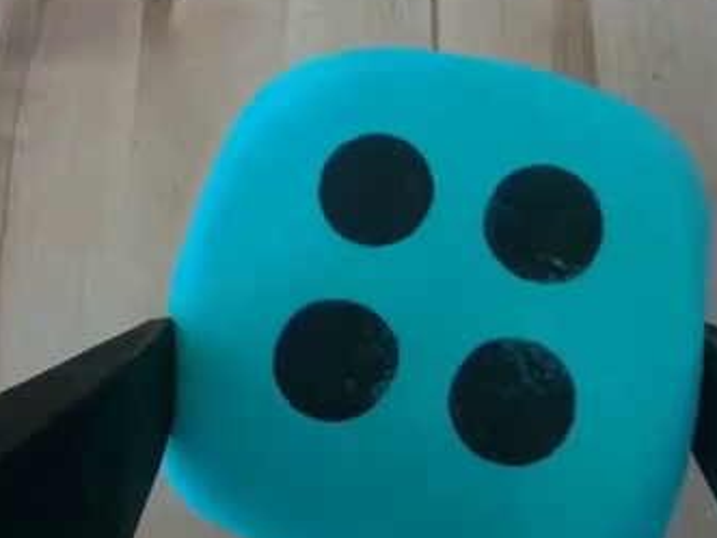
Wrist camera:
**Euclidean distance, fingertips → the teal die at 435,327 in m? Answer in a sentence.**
The teal die at 435,327 sits 0.014 m from the gripper's fingertips.

